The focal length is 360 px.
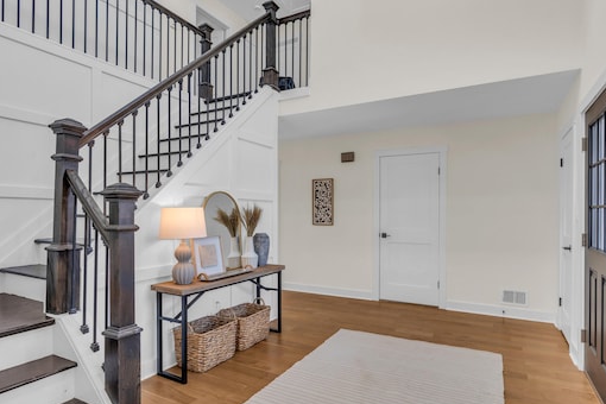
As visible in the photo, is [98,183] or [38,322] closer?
[38,322]

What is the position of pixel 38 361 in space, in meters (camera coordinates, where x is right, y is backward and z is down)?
(-1.38, -1.95, 0.84)

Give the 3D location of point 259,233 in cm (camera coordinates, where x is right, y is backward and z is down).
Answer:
(-42, -360, 31)

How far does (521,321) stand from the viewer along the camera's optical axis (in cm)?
395

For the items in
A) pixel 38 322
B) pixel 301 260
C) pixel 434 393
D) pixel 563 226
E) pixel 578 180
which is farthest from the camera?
pixel 301 260

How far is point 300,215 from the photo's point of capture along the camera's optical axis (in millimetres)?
5635

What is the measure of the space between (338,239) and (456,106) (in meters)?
2.44

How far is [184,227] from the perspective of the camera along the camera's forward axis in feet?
8.75

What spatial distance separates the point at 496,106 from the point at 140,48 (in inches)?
164

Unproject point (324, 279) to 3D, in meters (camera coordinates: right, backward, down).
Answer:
(0.34, -5.37, 1.17)

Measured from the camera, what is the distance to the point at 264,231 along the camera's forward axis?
12.8 ft

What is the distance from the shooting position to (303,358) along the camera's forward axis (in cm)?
302

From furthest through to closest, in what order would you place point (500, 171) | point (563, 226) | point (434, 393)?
point (500, 171) > point (563, 226) > point (434, 393)

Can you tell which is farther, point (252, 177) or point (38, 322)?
point (252, 177)

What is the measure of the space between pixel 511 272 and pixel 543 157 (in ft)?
4.50

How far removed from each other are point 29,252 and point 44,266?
192 mm

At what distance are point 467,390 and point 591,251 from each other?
4.47ft

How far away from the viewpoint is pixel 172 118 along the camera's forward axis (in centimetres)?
434

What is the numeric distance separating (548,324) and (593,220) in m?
1.85

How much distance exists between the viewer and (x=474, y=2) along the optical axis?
3.15m

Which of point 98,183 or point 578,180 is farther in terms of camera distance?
point 98,183

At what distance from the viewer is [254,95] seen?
381 centimetres

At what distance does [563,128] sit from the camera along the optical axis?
136 inches
